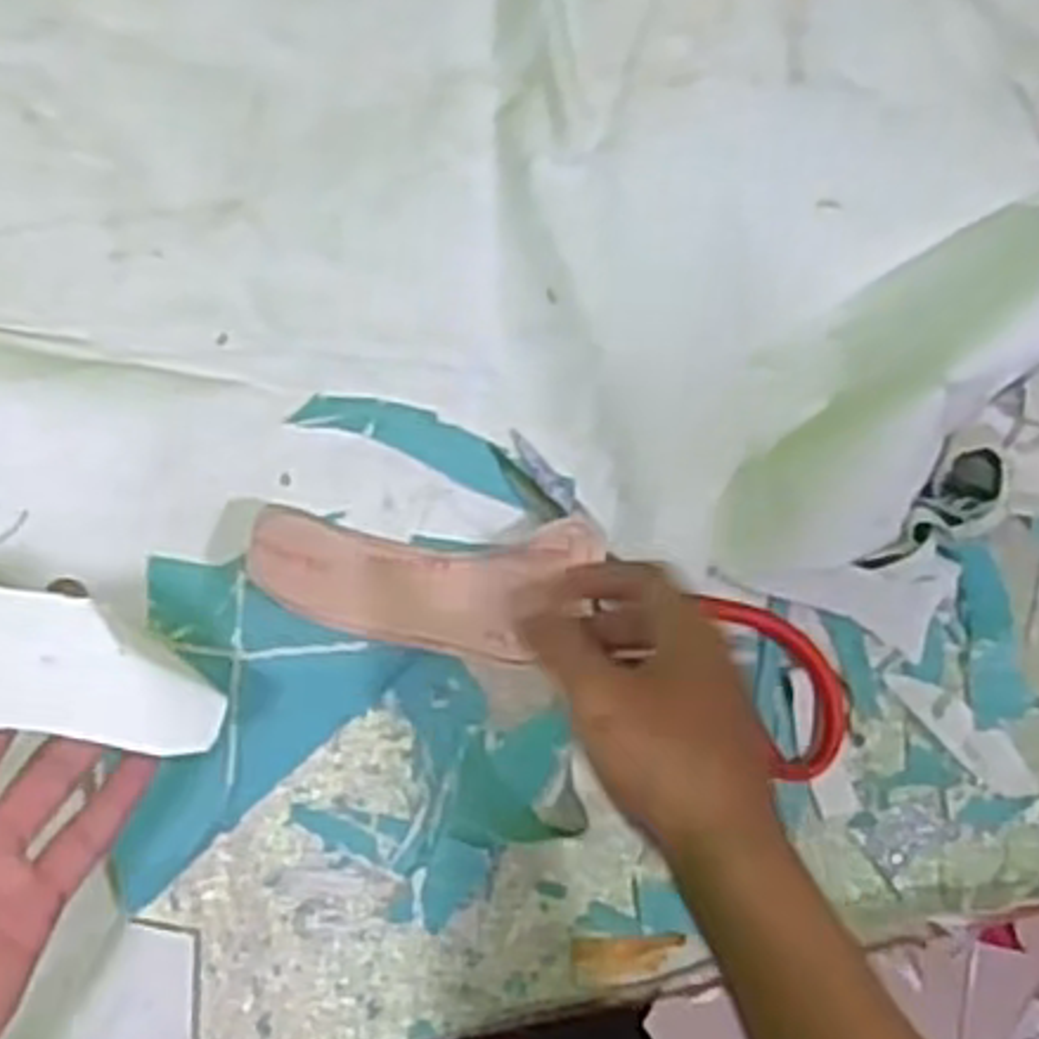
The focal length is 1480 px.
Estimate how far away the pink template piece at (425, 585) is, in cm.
68.2
